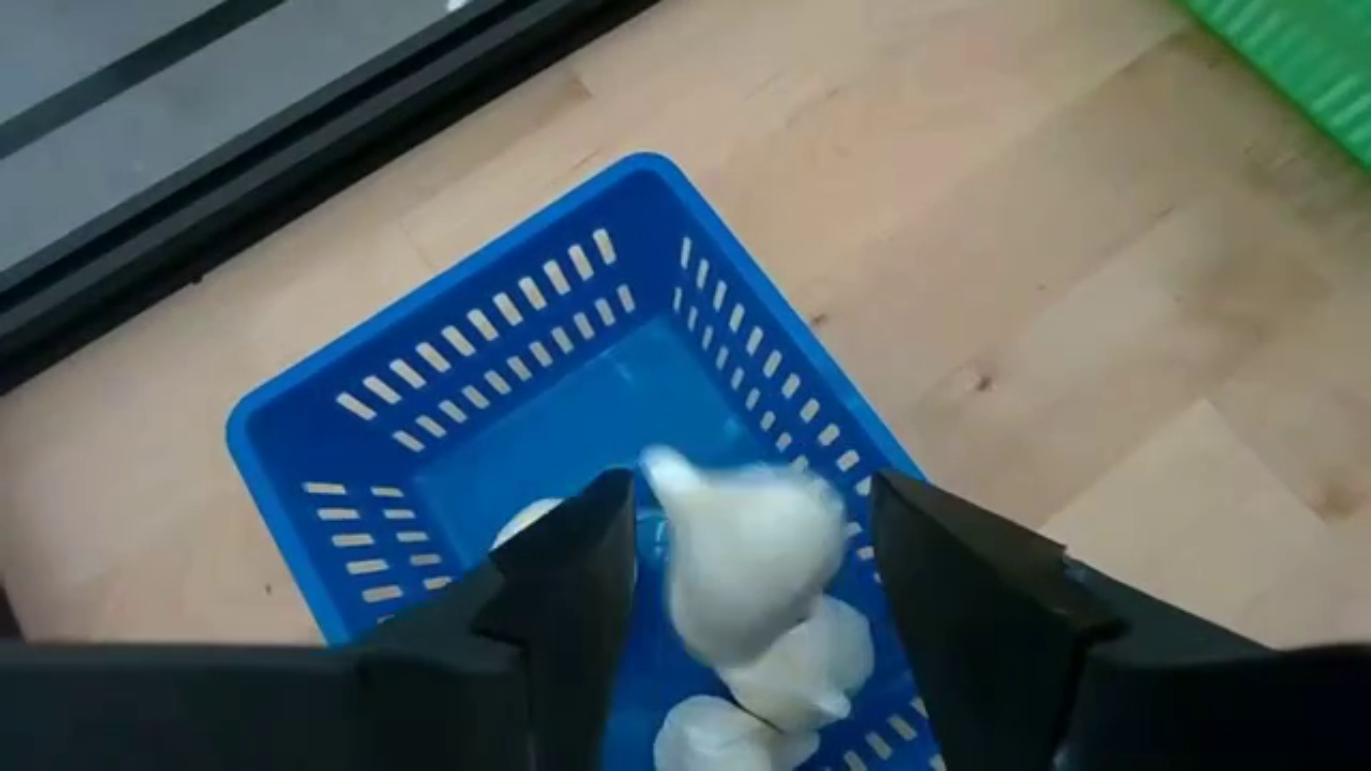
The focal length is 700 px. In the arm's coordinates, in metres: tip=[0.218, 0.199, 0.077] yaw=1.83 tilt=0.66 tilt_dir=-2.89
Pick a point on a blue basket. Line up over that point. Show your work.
Blue basket: at (536, 429)
Spot straight below the gripper: (744, 531)
Error right in the picture ~ -0.055 m
Error up in the picture ~ 0.035 m
Picture right, in the arm's axes = (cos(yaw), sin(yaw)) = (cos(1.83), sin(1.83)) = (-0.256, 0.967)
Picture up, in the arm's axes = (-sin(yaw), cos(yaw)) = (-0.967, -0.256)
Move = error right * picture right + error up * picture up = -0.055 * (-0.256, 0.967) + 0.035 * (-0.967, -0.256) = (-0.020, -0.062) m
New position = tip + move = (0.218, 0.199) + (-0.020, -0.062) = (0.198, 0.137) m
Distance to move = sqrt((-0.020)**2 + (-0.062)**2) = 0.065 m
Lined up before the move (within 0.02 m)? 0.065 >= 0.02, so no
